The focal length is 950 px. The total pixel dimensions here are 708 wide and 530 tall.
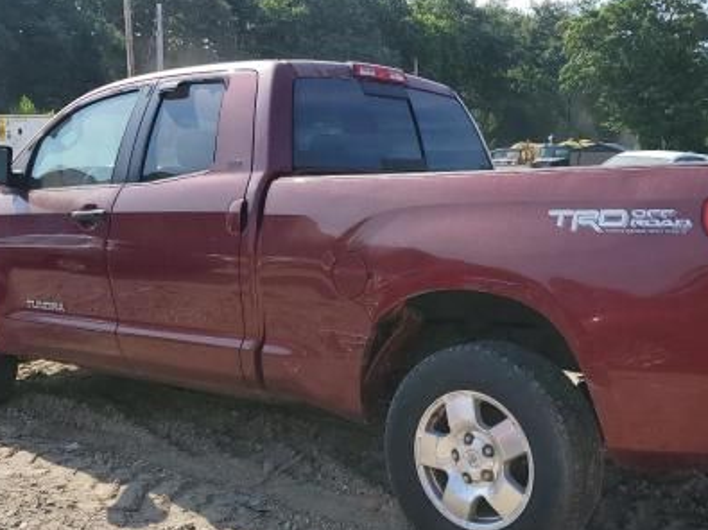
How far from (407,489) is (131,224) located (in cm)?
188

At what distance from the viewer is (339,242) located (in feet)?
12.2

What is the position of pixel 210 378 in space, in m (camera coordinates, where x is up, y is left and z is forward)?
(-0.51, 0.64, 4.29)

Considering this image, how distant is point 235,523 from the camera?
12.9 feet

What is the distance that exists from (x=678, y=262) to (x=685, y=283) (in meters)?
0.07

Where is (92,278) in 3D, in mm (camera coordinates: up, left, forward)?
(-70, 1288, 4779)

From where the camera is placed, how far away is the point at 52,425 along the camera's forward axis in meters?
5.32

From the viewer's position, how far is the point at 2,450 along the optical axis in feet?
16.0

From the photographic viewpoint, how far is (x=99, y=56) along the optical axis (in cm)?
5419

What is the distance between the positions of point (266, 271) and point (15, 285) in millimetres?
1899

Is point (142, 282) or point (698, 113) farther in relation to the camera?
point (698, 113)

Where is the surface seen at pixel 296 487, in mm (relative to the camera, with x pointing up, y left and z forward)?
(-1015, 260, 4292)

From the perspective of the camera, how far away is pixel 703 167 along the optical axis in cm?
286

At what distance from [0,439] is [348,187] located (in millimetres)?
2593

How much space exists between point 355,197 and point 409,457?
1010 mm

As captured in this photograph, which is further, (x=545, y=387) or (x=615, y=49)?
(x=615, y=49)

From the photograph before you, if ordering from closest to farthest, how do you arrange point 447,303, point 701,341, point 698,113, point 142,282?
point 701,341 < point 447,303 < point 142,282 < point 698,113

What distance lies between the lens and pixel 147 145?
4.68 meters

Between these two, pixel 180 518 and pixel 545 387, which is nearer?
pixel 545 387

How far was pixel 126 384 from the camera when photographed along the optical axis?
237 inches

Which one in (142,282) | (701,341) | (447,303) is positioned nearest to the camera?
(701,341)

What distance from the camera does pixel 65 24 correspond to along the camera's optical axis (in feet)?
172

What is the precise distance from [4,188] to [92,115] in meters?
0.71
